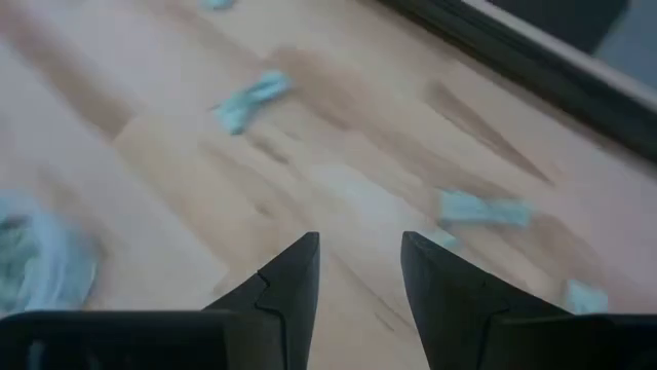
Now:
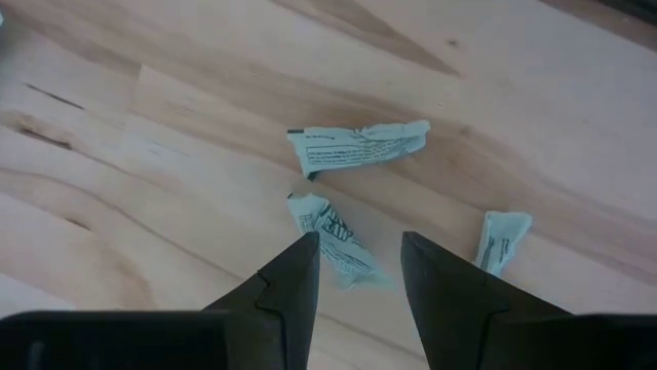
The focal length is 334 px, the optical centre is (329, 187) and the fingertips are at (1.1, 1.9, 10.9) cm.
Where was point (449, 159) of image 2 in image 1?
[540, 236]
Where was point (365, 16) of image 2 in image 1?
[499, 138]
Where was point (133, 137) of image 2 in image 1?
[331, 169]
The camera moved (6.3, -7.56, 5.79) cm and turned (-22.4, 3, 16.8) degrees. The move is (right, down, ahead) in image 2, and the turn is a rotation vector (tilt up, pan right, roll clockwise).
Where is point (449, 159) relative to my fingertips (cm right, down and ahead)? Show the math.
Same point in image 1: (540, 236)
Lens distortion: small
With the camera's turn undone = (540, 236) rotated by (22.4, -3, -16.8) degrees = (513, 42)
Disparity in y = 42 - 159 = -117 px
Pixels from centre = 42 - 187 = -145 px
Depth = (focal length × move down - pixels from centre × move ahead) / disparity = (334 × (-7.56) - (-145) × 5.79) / (-117) = (-2525.04 - (-839.55)) / (-117) = -1685.49 / (-117) = 14.4 cm
Right of the camera = (x - centre x) × depth / focal length = (449 - 329) × 14.4 / 334 = 5.2 cm
Down from the camera = (y - centre y) × depth / focal length = (159 - 187) × 14.4 / 334 = -1.2 cm
From the fingertips = (right, down, depth) - fingertips = (5.2, -1.2, 14.4) - (1.1, 1.9, 10.9) = (4.1, -3.1, 3.5) cm
If I closed now, would that point be between the fingertips? no
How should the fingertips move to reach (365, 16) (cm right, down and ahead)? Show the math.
Same point in image 1: (499, 138)
Lens distortion: small
With the camera's turn undone = (499, 138) rotated by (22.4, -3, -16.8) degrees = (461, -62)
Disparity in x = 461 - 365 = 96 px
Pixels from centre = 461 - 329 = 132 px
Depth = (focal length × move right - pixels from centre × move ahead) / disparity = (334 × 6.3 - 132 × 5.79) / 96 = (2104.2 - 764.28) / 96 = 1339.92 / 96 = 14.0 cm
Right of the camera = (x - centre x) × depth / focal length = (365 - 329) × 14.0 / 334 = 1.5 cm
Down from the camera = (y - centre y) × depth / focal length = (16 - 187) × 14.0 / 334 = -7.2 cm
From the fingertips = (right, down, depth) - fingertips = (1.5, -7.2, 14.0) - (1.1, 1.9, 10.9) = (0.4, -9.1, 3.1) cm
If I closed now, would that point be between the fingertips? no
